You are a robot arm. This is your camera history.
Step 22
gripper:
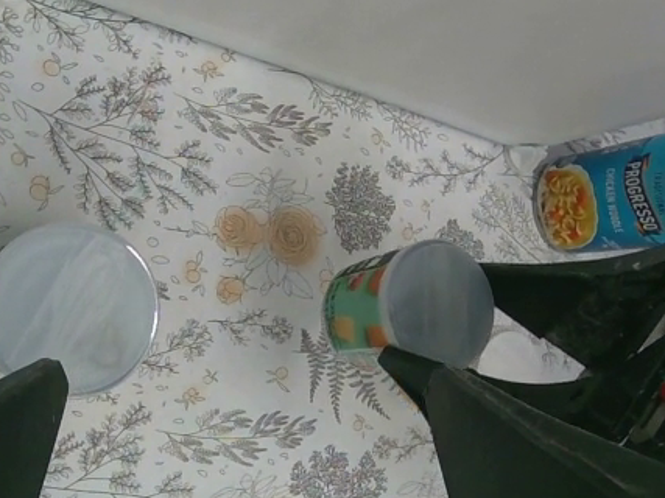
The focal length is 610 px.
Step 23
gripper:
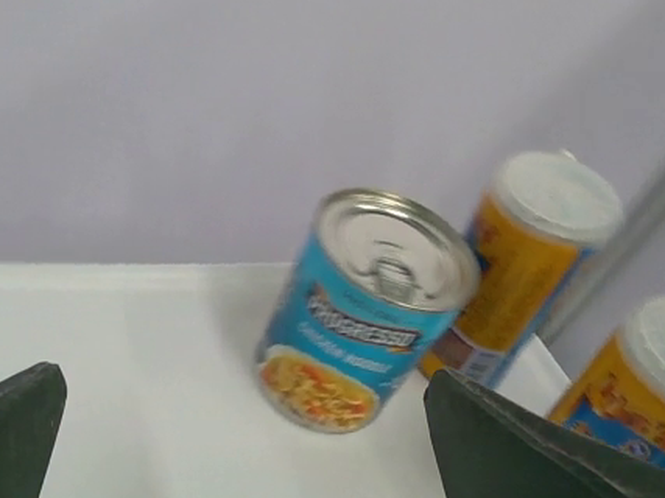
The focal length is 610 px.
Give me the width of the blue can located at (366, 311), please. roughly 7.7 cm
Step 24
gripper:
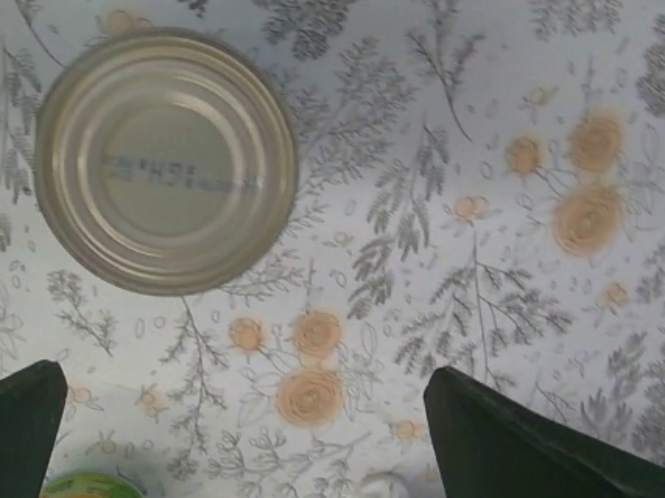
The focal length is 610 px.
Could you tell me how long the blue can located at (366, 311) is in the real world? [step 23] I'd say 13.5 cm.
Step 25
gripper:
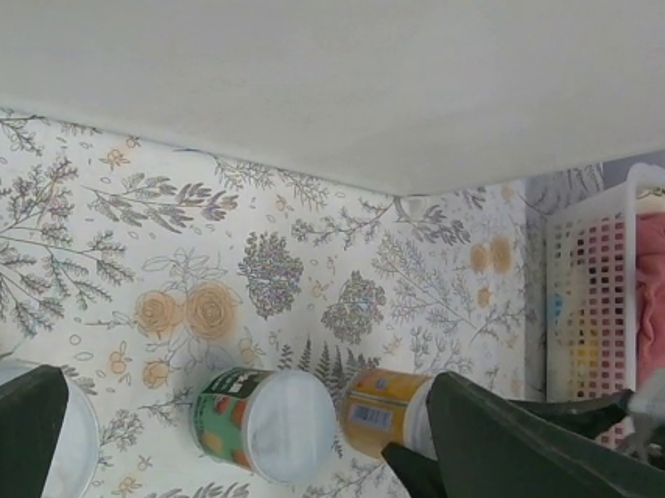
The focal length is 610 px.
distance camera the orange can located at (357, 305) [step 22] Roughly 31.0 cm from the viewpoint.
